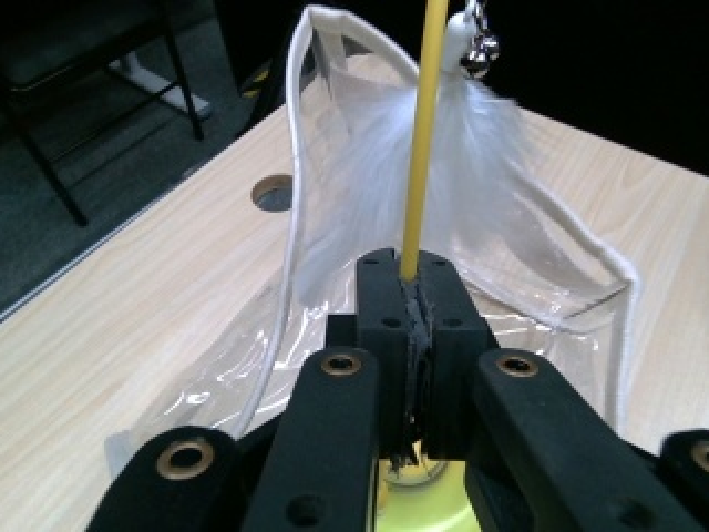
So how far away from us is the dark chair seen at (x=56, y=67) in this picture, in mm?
1008 mm.
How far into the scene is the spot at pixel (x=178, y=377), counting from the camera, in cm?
34.3 cm.
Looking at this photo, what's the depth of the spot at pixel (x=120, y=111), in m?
1.579 m.
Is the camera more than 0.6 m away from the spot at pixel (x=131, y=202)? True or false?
True.
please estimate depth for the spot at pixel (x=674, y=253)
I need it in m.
0.403 m.
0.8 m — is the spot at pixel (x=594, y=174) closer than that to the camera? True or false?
True.
